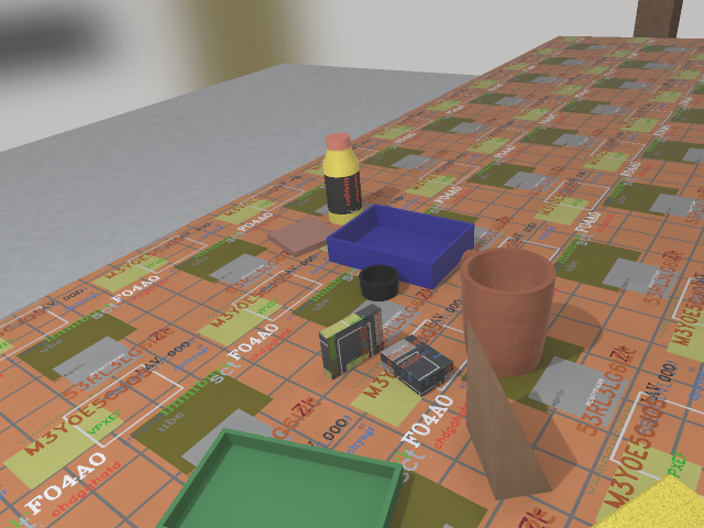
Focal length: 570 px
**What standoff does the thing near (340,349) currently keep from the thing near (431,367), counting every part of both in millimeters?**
16

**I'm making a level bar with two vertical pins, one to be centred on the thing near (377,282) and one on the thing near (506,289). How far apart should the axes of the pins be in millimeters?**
152

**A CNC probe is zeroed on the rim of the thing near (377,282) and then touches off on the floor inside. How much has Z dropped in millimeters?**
15

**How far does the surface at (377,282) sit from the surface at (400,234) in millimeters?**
110

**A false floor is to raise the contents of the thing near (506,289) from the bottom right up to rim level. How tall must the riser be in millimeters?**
79

